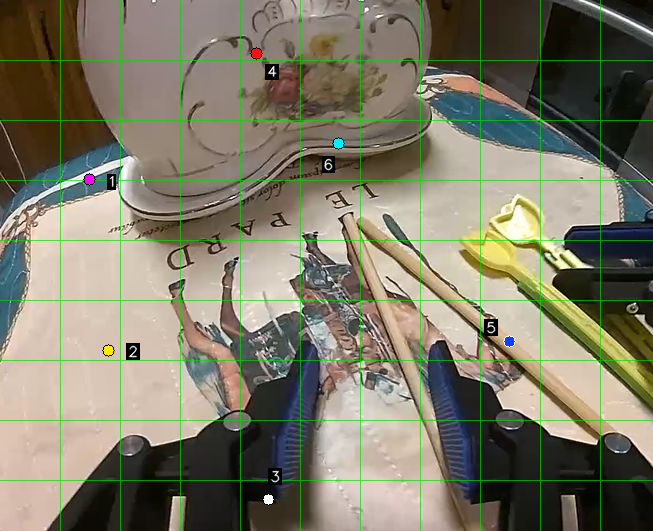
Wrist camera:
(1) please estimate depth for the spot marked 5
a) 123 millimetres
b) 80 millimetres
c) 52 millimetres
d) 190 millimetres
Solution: a)
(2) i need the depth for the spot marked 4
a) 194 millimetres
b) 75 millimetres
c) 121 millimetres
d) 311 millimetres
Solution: c)
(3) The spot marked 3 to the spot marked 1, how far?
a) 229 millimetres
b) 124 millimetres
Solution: a)
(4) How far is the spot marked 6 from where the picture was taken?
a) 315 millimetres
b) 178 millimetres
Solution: b)
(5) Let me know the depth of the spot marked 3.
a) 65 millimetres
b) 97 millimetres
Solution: a)
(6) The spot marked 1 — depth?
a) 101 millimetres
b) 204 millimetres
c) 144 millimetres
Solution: b)
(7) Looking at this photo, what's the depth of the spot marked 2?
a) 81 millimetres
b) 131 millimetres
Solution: b)
